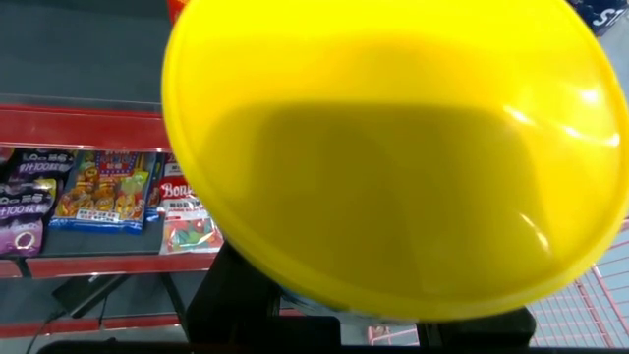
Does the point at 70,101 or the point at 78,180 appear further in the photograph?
the point at 78,180

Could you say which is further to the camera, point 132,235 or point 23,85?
point 132,235

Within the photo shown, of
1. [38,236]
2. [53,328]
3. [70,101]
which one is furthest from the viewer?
[53,328]

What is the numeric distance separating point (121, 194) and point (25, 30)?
15.31 inches

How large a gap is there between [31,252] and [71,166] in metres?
0.183

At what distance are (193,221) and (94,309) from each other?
542 mm

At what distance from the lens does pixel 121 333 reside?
980mm

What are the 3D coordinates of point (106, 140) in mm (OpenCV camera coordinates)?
(-200, -38, 314)

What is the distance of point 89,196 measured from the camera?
2.147 feet

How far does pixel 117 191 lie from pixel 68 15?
39.2cm

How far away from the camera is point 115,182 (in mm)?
678

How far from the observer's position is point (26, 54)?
32.3 centimetres

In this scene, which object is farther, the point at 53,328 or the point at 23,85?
the point at 53,328

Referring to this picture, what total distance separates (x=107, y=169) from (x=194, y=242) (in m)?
0.244

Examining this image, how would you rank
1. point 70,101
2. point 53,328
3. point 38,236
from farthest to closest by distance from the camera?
point 53,328, point 38,236, point 70,101

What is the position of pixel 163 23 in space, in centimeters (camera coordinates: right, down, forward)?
(-17.8, -18.7, 38.7)

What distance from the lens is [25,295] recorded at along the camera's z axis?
2.981 feet

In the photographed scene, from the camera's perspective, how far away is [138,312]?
0.954 meters

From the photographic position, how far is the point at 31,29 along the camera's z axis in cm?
34.3

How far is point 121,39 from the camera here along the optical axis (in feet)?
1.173

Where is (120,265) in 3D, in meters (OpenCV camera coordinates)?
(-0.384, 0.174, 0.649)

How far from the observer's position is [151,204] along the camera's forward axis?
68.2cm

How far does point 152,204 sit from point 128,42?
40.7 cm
